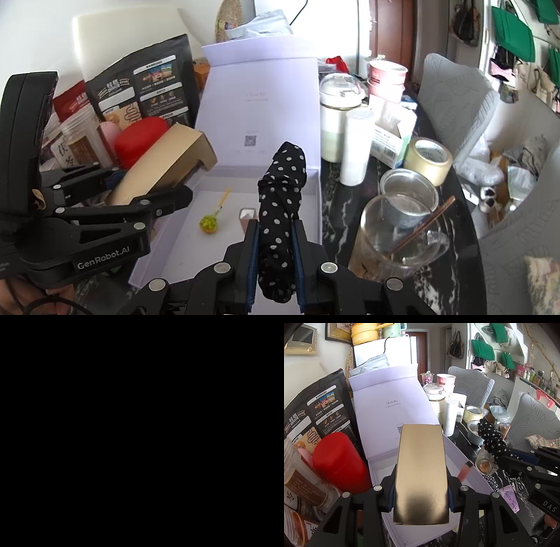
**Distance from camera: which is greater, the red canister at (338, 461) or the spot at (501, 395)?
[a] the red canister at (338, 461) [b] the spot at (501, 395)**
[b] the spot at (501, 395)

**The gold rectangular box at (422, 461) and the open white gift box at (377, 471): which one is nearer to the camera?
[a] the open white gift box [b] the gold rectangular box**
[b] the gold rectangular box

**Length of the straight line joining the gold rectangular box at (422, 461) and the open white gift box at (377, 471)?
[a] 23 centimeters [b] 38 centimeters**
[a] 23 centimeters

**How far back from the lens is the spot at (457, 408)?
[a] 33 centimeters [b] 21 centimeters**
[a] 33 centimeters

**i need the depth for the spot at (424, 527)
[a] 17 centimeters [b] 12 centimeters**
[a] 17 centimeters

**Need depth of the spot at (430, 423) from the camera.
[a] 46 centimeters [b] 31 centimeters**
[b] 31 centimeters

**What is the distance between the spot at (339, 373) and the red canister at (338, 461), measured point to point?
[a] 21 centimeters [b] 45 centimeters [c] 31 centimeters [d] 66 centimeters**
[a] 21 centimeters

